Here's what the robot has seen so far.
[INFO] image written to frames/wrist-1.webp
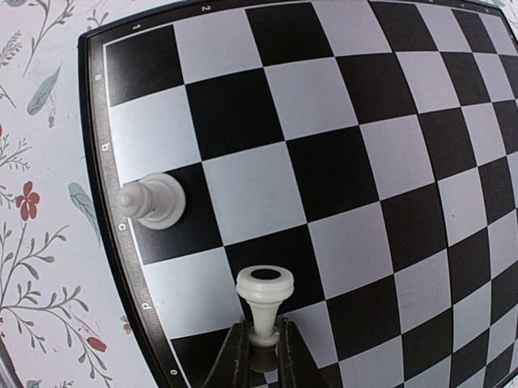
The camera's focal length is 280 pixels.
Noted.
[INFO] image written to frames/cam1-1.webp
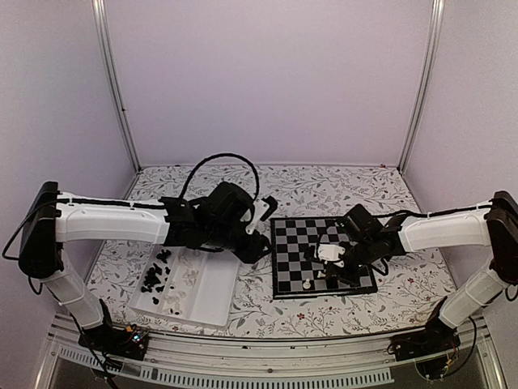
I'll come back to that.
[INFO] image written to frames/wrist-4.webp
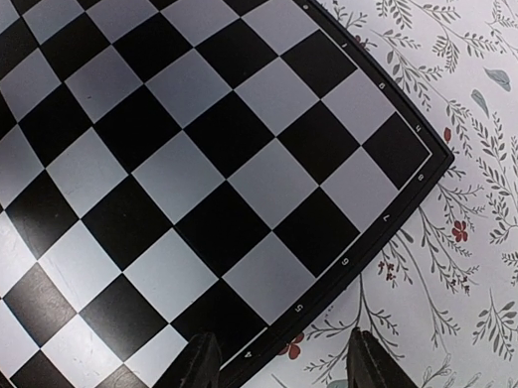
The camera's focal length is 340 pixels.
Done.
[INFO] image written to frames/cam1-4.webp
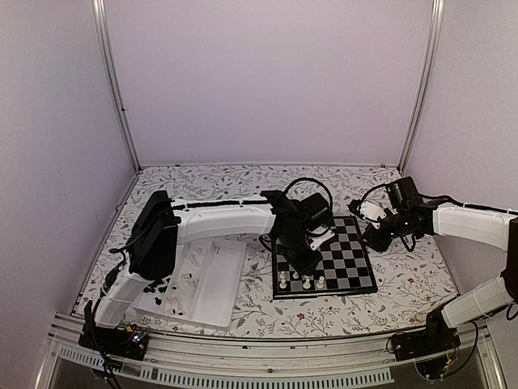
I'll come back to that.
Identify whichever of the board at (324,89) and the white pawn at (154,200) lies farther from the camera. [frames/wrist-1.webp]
My answer is the board.
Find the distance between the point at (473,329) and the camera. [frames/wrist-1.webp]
Looks like 107 millimeters.
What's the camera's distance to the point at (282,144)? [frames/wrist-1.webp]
Approximately 101 millimeters.
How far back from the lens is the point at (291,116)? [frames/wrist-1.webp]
101 millimeters from the camera.
